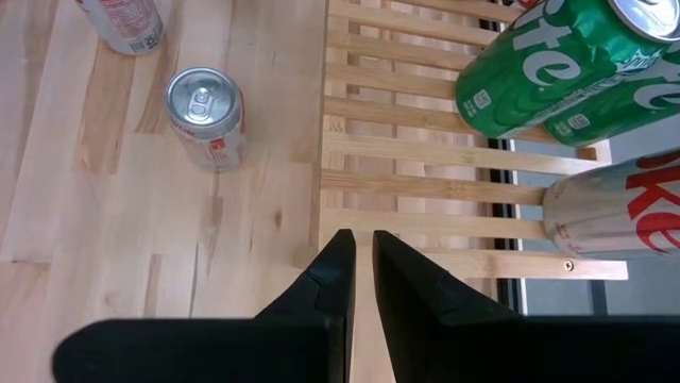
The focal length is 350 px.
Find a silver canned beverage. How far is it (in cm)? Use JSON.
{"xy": [612, 205], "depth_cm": 20.7}
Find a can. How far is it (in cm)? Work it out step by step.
Position in the image: (204, 96)
Opposite edges: (171, 121), (243, 116)
Size in pixels = sqrt((243 - 171)**2 + (121 - 116)**2) = 72 px
Physical size ~ 5.6 cm
Distance from the camera = focal length * physical size / size in pixels = 350 * 5.6 / 72 = 27.2 cm
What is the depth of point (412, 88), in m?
0.264
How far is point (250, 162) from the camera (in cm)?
39.4
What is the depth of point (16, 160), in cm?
34.3
